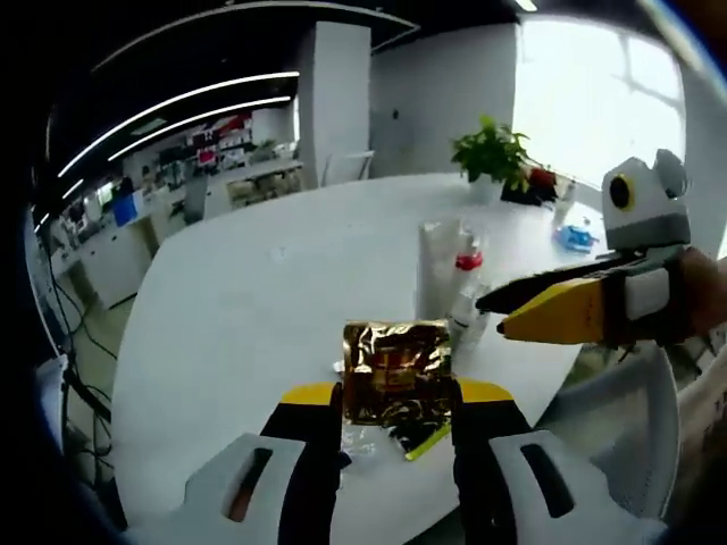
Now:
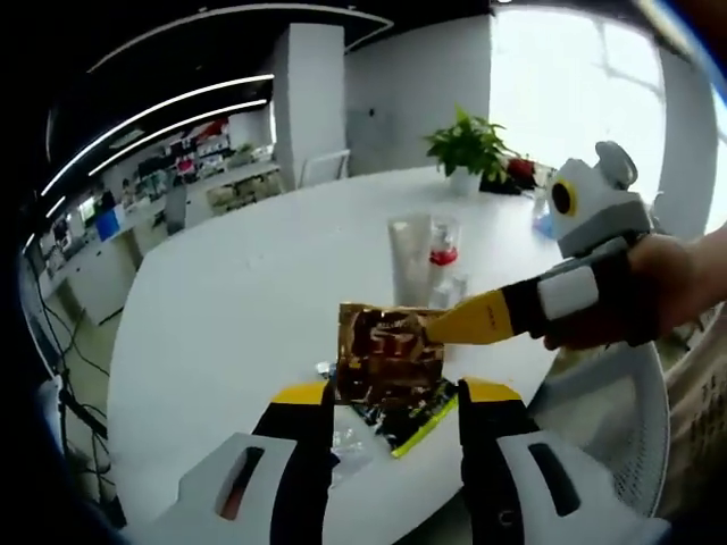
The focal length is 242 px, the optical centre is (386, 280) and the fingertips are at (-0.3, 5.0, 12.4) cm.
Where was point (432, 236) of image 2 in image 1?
[459, 240]
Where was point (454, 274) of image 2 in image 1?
[479, 279]
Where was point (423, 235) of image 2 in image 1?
[451, 238]
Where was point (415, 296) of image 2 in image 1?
[438, 299]
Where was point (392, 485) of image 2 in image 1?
[403, 488]
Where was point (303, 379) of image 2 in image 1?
[316, 378]
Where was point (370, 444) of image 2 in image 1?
[384, 446]
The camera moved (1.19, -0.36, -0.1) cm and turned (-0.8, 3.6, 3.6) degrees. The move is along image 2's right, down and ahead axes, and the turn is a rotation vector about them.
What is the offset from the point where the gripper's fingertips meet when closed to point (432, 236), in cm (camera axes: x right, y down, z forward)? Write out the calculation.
In image 1: (459, 240)
Lens distortion: small
Corrected for the turn = (459, 240) rotated by (0.8, -3.6, -3.6) degrees = (440, 233)
Parallax in x = 440 - 432 = 8 px, too small to triangulate
Estimated depth ≈ 27.0 cm
Right of the camera = (x - centre x) * depth / focal length = (432 - 386) * 27.0 / 242 = 5.1 cm
Down from the camera = (y - centre y) * depth / focal length = (236 - 280) * 27.0 / 242 = -4.9 cm
From the fingertips = (right, down, depth) - fingertips = (5.1, -4.9, 27.0) - (-0.3, 5.0, 12.4) = (5.4, -9.9, 14.6) cm
Between the fingers? no
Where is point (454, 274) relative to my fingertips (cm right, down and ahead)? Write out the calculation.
In image 1: (479, 279)
Lens distortion: small
Corrected for the turn = (479, 279) rotated by (0.8, -3.6, -3.6) degrees = (462, 270)
Parallax in x = 462 - 454 = 8 px, too small to triangulate
Estimated depth ≈ 27.3 cm
Right of the camera ≈ 7.9 cm
Down from the camera ≈ -0.7 cm
From the fingertips = (right, down, depth) - fingertips = (7.9, -0.7, 27.3) - (-0.3, 5.0, 12.4) = (8.2, -5.7, 14.9) cm
Between the fingers? no
